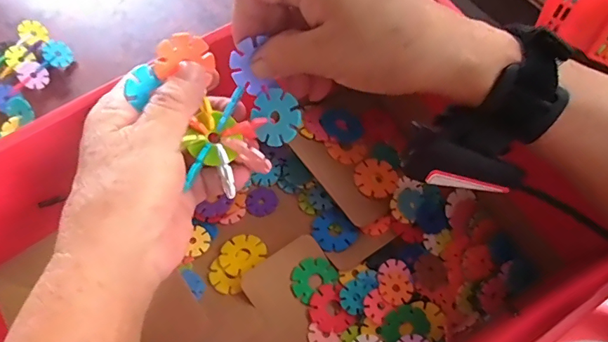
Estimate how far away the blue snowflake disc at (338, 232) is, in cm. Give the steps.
Edges: (318, 215), (348, 247)
Real size ≈ 4.2 cm
Size in pixels = sqrt((348 - 318)^2 + (247 - 215)^2) = 44 px
Focal length ≈ 440 px
Depth = focal length * real size / size in pixels = 440 * 4.2 / 44 = 42.0 cm
